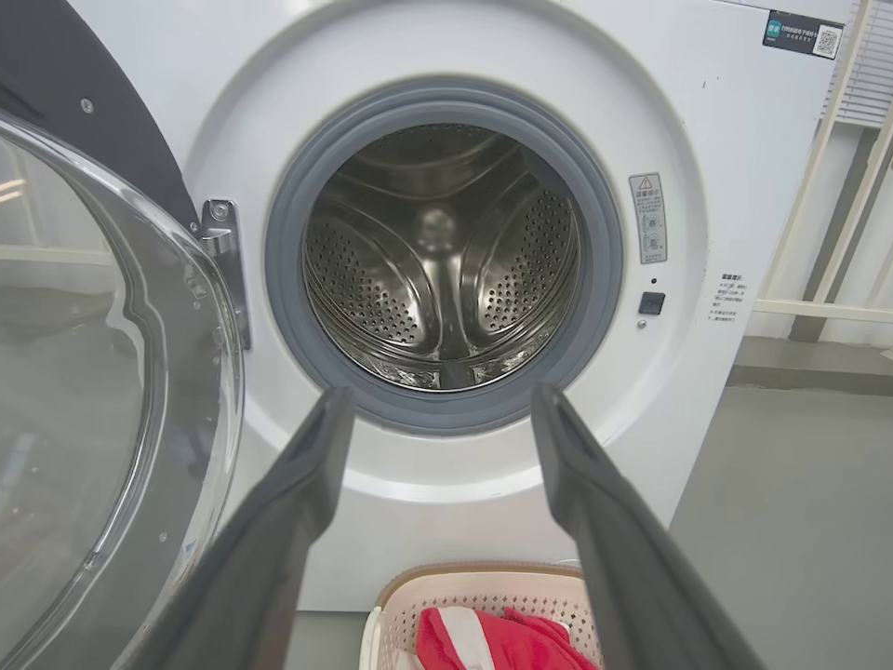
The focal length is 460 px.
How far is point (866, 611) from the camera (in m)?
0.73
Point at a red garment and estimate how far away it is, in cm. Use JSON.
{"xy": [521, 640], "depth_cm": 50.4}
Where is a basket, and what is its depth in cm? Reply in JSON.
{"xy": [541, 589], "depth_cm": 53.8}
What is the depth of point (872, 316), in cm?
136.1
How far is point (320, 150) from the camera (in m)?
0.38
